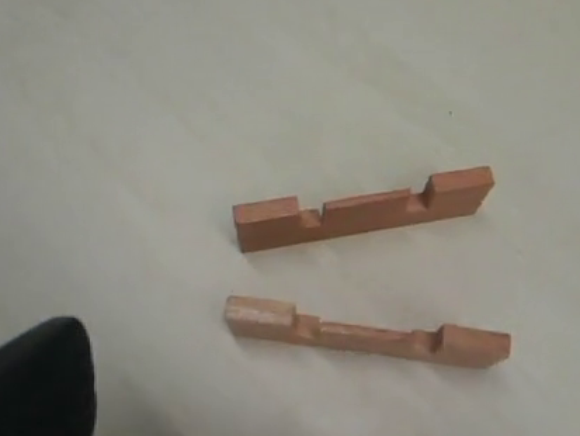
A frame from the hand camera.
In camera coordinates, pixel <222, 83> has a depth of 236 mm.
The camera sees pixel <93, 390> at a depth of 126 mm.
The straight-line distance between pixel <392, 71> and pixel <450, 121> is 27 mm.
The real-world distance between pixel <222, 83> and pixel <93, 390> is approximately 134 mm.
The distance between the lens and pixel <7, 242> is 214 mm.
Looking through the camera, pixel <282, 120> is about 231 mm away.
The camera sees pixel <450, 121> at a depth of 232 mm.
